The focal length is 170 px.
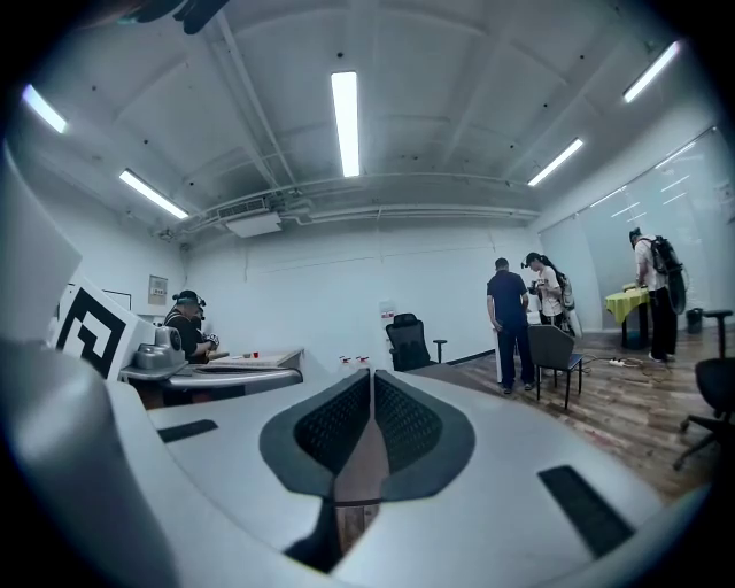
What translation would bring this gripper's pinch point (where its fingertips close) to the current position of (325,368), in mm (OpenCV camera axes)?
(-800, 1380, 2854)

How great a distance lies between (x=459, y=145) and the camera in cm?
248.7

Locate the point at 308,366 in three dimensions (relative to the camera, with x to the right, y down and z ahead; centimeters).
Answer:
(-113.4, 142.9, 295.4)

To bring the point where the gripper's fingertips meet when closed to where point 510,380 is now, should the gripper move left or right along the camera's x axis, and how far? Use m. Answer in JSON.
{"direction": "right", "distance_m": 1.700}

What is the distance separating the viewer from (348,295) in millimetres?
3176

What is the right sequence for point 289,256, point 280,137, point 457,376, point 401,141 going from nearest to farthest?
point 457,376, point 280,137, point 401,141, point 289,256

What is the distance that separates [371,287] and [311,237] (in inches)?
63.13

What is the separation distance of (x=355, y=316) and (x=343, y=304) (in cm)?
29.7

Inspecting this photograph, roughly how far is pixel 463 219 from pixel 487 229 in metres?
0.65

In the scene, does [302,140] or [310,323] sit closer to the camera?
[302,140]

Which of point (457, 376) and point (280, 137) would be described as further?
point (280, 137)

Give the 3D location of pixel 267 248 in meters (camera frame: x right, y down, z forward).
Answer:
(-2.172, -0.865, 3.314)

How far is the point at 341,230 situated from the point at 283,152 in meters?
1.78

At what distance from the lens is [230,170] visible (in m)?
2.14

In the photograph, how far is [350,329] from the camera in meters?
3.08

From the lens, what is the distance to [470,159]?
2.81 meters

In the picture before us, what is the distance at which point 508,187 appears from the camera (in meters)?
3.05

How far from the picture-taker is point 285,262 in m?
3.27

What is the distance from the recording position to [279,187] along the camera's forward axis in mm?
2223

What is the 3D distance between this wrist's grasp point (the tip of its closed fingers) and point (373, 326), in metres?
3.05

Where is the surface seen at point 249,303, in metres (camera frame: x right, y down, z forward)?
(-2.433, 0.289, 3.112)

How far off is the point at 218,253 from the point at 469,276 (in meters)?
5.61

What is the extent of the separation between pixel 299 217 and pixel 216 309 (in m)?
2.71

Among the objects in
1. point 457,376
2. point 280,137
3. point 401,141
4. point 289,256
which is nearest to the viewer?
point 457,376

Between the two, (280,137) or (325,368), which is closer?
(280,137)

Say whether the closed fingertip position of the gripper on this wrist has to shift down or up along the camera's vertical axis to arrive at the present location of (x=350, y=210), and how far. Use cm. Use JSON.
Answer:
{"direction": "up", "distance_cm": 139.0}

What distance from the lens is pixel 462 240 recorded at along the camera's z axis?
3.43 meters
